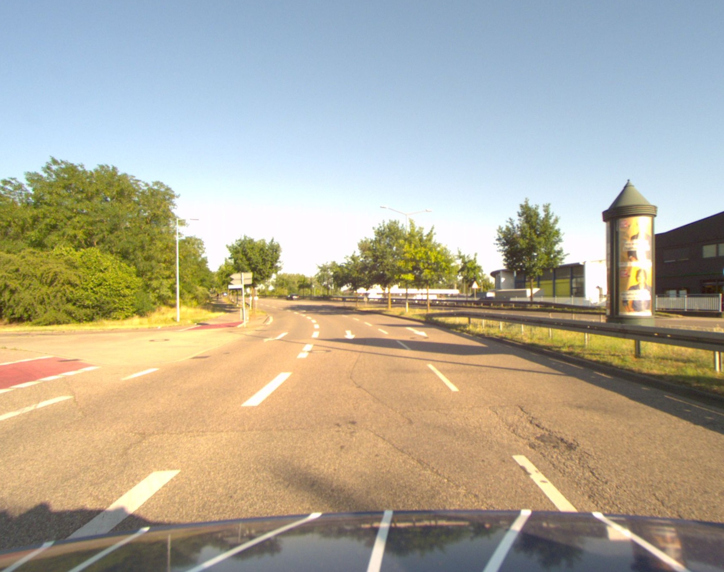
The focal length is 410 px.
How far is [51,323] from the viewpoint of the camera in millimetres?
29549

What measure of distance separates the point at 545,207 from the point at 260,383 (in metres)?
33.8

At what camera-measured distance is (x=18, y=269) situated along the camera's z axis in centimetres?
2866

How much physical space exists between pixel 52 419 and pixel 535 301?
3505 cm

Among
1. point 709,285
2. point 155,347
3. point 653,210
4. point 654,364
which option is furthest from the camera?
point 709,285

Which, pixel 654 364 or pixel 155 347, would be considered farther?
pixel 155 347

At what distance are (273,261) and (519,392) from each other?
3803 centimetres

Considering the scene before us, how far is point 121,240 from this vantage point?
39.0 meters

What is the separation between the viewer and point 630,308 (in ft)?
43.7

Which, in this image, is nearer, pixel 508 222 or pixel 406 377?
pixel 406 377

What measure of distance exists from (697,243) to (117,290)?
1826 inches

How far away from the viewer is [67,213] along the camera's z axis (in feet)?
127

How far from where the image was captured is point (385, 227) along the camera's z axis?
146ft

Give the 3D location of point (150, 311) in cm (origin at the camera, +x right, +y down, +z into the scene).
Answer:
(-1798, 235, 3639)

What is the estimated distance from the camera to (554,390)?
6.89 meters

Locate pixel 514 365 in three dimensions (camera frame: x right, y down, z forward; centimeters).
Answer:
(377, 195, 958)

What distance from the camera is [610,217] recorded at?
45.5 feet

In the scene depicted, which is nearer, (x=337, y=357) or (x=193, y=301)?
(x=337, y=357)

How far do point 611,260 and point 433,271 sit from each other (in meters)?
20.7

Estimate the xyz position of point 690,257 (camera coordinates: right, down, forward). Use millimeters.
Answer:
(27779, -2346, 32495)

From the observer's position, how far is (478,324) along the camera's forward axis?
68.5ft

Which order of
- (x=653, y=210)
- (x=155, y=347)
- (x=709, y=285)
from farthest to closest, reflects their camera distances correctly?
1. (x=709, y=285)
2. (x=155, y=347)
3. (x=653, y=210)

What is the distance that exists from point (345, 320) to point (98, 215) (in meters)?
24.3
